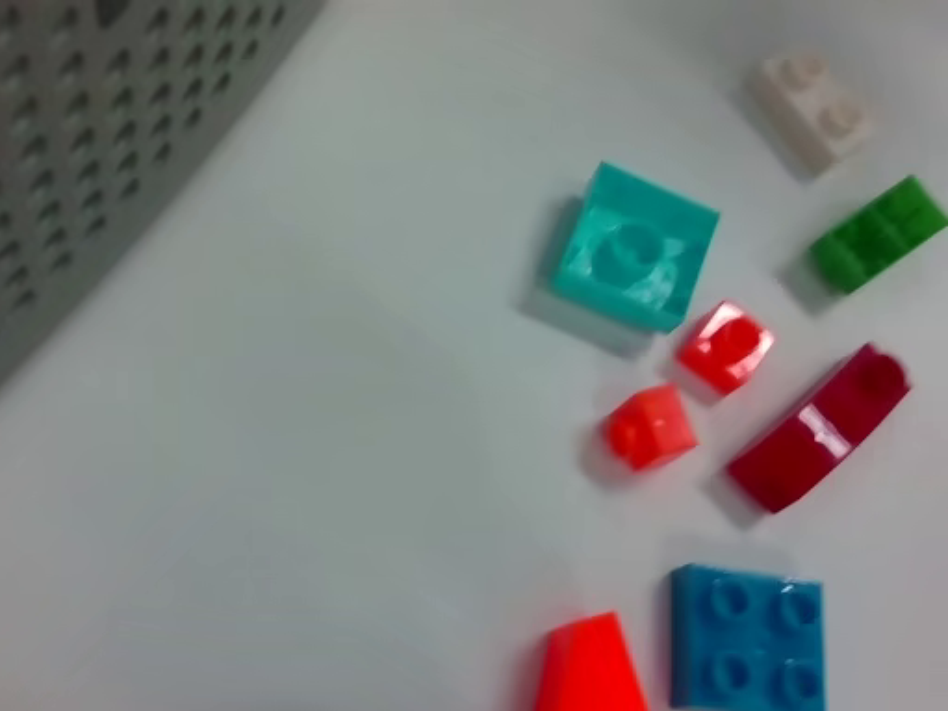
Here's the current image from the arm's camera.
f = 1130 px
Moving the green block near [900, 218] away from the photo's centre by pulling: which side is the puller on, right or left?
1. left 2. right
-> 2.
If the white block near [813, 112] were pushed sideways toward the image's middle, would it go left or right?
1. right 2. left
-> 2.
Is it accurate to tell a viewer of this photo that the blue block near [748, 630] sits on the right side of the green block near [900, 218]?
1. no 2. yes
-> 1.
In image coordinates where y increases downward, which object has the smaller y value: the blue block near [748, 630] or the green block near [900, 218]?
1. the blue block 2. the green block
-> 2.
